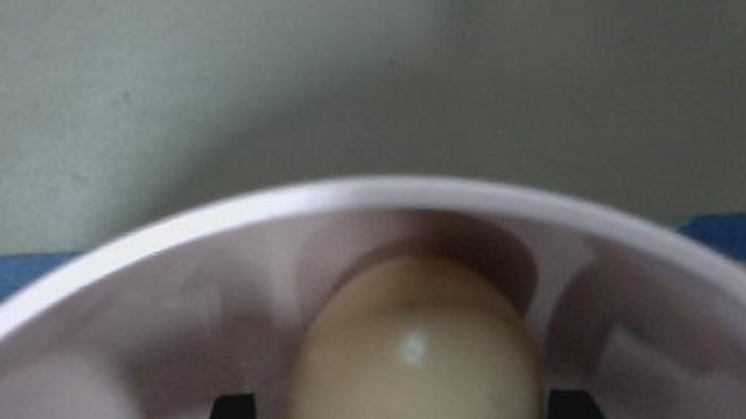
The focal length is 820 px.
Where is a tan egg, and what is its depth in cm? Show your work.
Position in the image: (412, 409)
Opposite edges: (289, 411), (541, 411)
Apparent size = 541 − 289 = 252 px
Physical size ≈ 4.2 cm
Depth = focal length × physical size / apparent size = 820 × 4.2 / 252 = 13.7 cm
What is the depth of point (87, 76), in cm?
15.9
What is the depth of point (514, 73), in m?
0.159
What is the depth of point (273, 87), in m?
0.160
